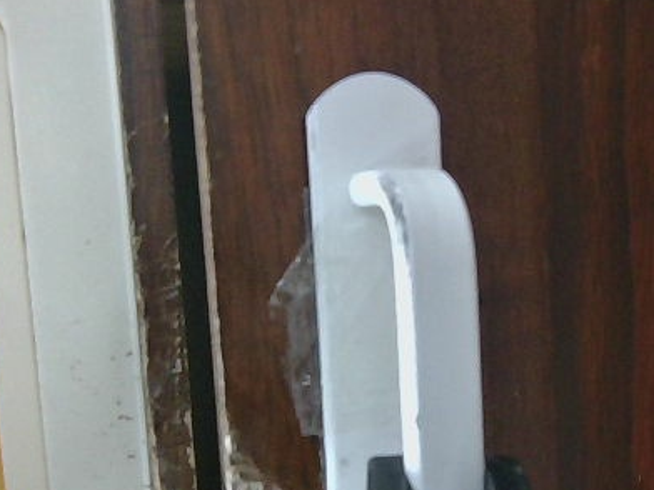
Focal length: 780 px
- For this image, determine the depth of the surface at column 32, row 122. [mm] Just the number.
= 218
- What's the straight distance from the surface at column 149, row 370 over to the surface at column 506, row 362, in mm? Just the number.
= 98
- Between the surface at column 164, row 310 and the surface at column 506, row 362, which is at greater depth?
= surface at column 164, row 310
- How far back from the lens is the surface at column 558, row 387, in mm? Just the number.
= 245
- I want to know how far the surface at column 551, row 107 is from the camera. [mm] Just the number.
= 243
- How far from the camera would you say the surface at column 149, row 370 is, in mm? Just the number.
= 218
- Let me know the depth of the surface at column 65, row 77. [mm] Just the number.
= 219
